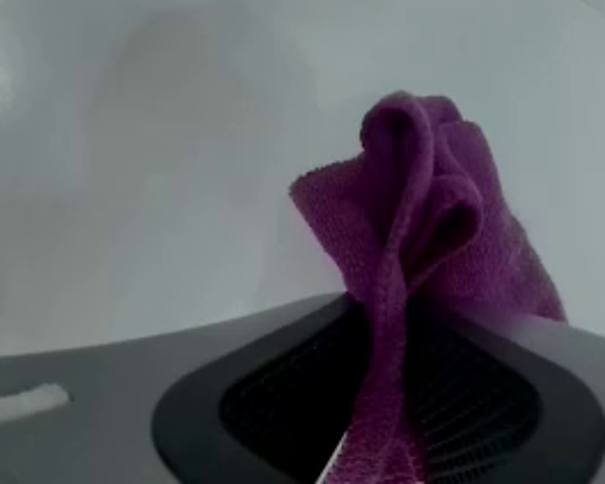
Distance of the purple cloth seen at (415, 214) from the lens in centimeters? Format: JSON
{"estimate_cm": 10.2}
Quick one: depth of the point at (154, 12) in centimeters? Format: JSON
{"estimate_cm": 16.6}
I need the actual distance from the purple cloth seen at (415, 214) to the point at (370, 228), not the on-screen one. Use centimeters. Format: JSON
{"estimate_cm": 1.5}
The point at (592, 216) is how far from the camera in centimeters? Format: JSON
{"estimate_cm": 11.5}
